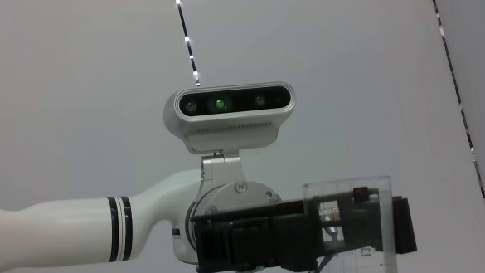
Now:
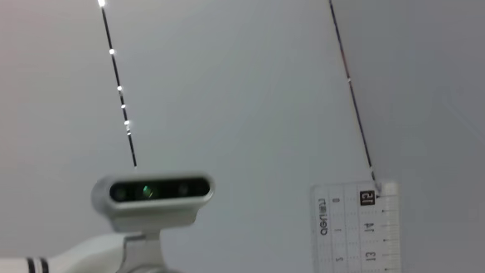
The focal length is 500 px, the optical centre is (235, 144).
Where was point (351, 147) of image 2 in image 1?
[440, 90]
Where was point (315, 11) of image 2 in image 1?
out of view
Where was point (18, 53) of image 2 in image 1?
[86, 9]
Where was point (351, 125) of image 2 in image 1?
[440, 66]
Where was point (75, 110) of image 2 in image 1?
[144, 65]
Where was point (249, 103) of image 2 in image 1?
[323, 47]
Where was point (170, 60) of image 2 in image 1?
[237, 5]
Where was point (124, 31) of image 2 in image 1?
out of view
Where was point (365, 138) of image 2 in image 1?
[456, 80]
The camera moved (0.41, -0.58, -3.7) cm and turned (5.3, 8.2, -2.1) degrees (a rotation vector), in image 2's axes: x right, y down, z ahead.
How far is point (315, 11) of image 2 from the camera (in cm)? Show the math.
Same point in image 1: out of view, so can't triangulate
Depth by eye ≈ 91.0 cm
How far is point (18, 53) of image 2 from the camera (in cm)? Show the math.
Same point in image 1: (86, 9)
Lens distortion: small
Corrected for the turn = (86, 9) rotated by (-5.3, -8.2, 2.1) degrees = (13, 45)
Parallax in y = 45 - 53 = -8 px, too small to triangulate
Depth by eye ≈ 80.7 cm
